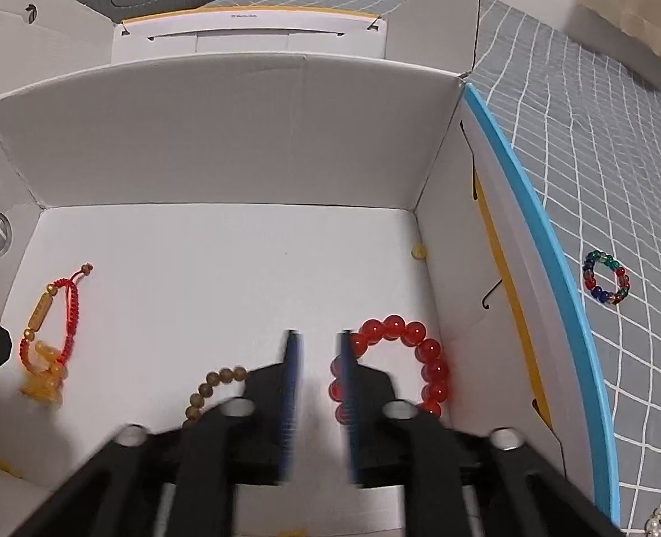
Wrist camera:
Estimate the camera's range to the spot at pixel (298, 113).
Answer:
I'd estimate 18.7cm.
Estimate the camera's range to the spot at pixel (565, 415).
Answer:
I'd estimate 9.4cm.
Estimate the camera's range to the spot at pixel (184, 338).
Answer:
I'd estimate 19.4cm.
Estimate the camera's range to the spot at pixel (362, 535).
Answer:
I'd estimate 14.6cm.
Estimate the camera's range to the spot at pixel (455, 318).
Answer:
I'd estimate 19.0cm.
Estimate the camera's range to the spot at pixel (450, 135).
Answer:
I'd estimate 19.1cm.
